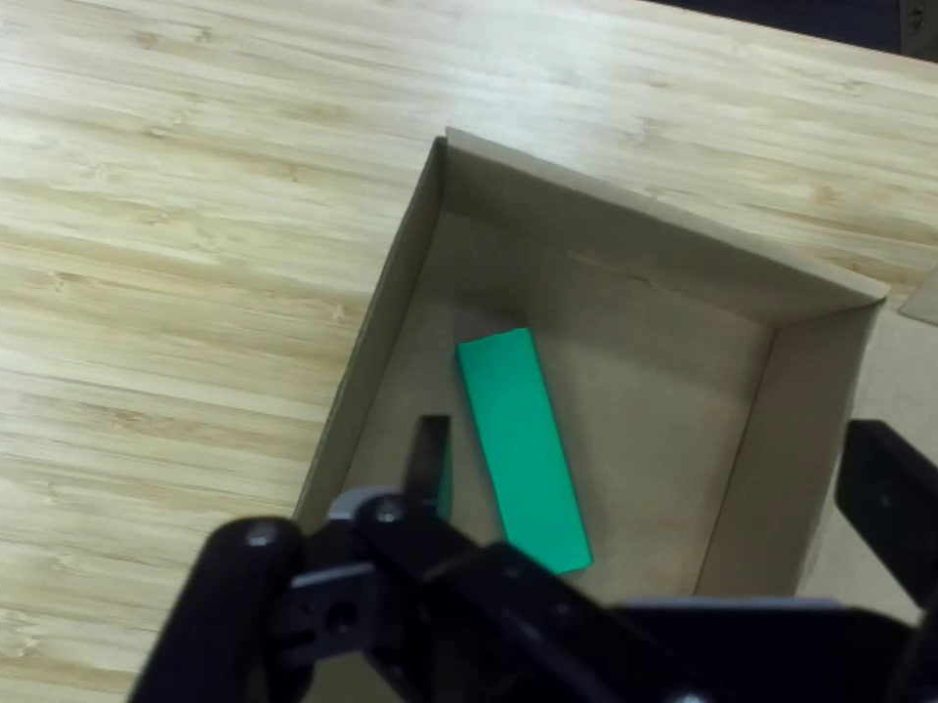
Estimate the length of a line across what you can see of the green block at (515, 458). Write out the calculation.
Actual span ≈ 2.8 cm
Edge pixels: (487, 466), (562, 445)
Apparent span = √((562 - 487)² + (466 - 445)²) = 78 px
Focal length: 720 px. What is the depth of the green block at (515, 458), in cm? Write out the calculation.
Distance = focal length · actual span / apparent span = 720 · 2.8 / 78 = 25.8 cm
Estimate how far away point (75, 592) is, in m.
0.260
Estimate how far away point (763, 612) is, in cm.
9.6
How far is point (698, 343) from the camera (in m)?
0.284
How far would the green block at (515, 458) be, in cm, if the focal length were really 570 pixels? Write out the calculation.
Distance = focal length · actual span / apparent span = 570 · 2.8 / 78 = 20.5 cm
